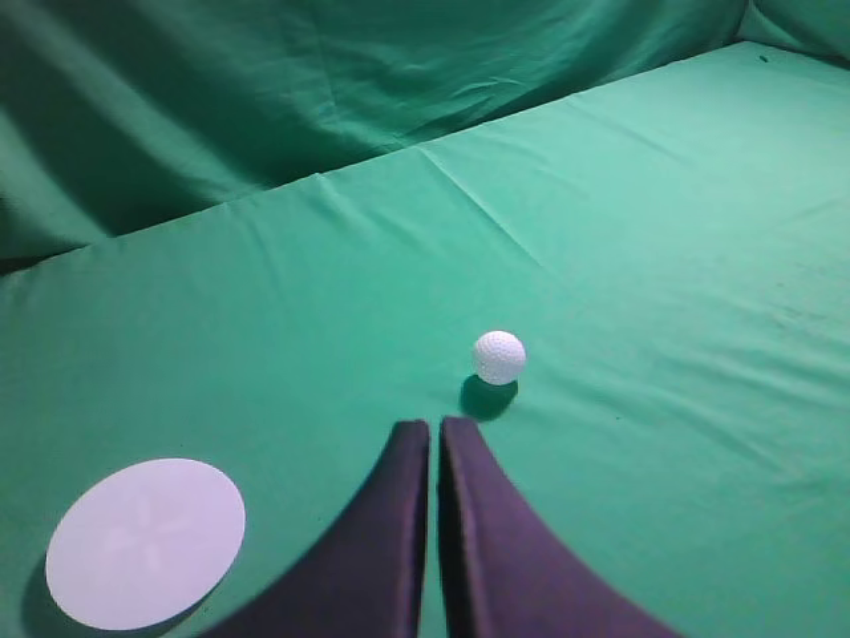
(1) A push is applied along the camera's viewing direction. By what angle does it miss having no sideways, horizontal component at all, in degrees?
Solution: 49
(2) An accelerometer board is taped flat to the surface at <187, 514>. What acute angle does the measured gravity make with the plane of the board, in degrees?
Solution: 84
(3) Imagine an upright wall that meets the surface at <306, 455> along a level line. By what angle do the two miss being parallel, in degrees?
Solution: 90
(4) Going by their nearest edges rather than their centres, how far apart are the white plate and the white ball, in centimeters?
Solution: 18
